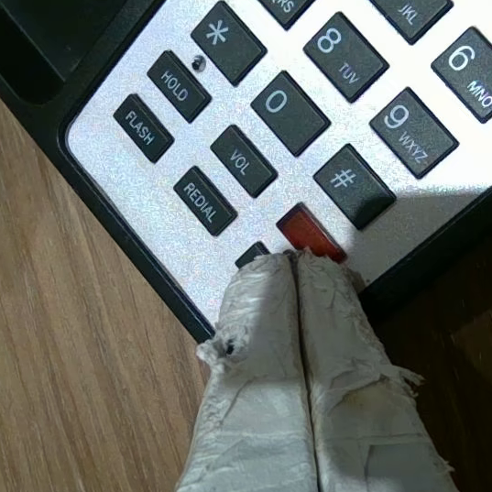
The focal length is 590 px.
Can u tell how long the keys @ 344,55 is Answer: 15 mm
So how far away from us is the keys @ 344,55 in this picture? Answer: 117 mm
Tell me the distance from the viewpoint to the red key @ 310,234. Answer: 127 mm
